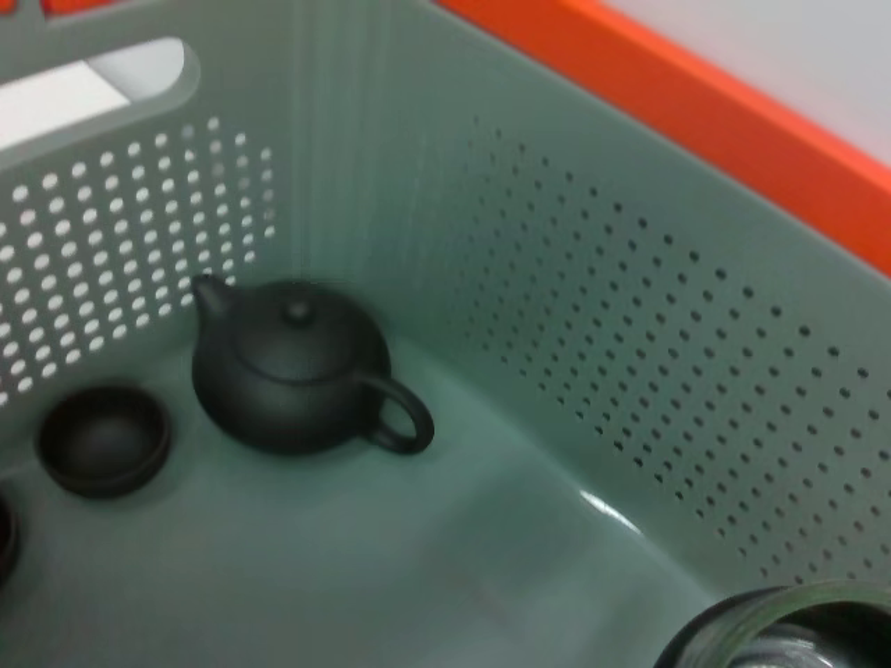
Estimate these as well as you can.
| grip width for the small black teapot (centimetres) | 7.9 |
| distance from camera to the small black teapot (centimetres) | 32.4 |
